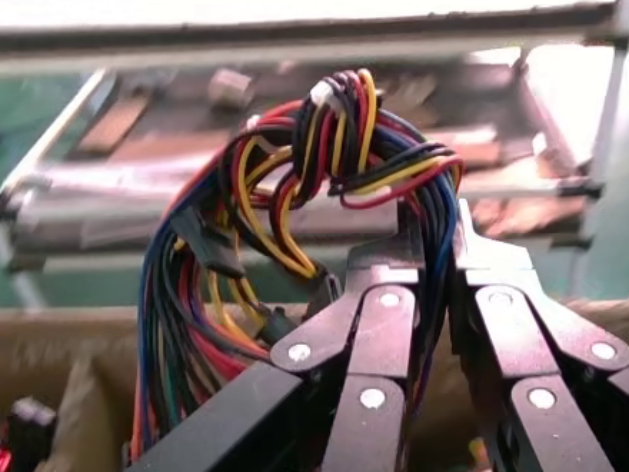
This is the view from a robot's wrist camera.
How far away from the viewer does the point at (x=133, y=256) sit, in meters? Roughly 1.156 meters
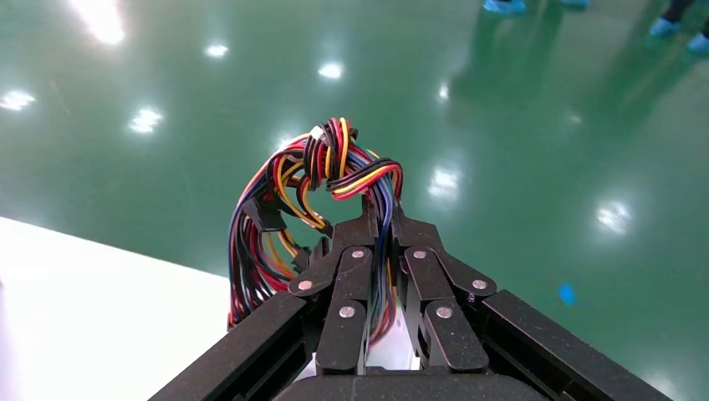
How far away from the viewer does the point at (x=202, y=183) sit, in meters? Roughly 1.461 meters
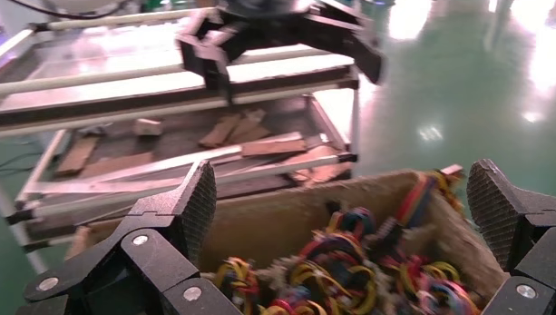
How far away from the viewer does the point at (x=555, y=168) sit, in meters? Roughly 1.961 meters
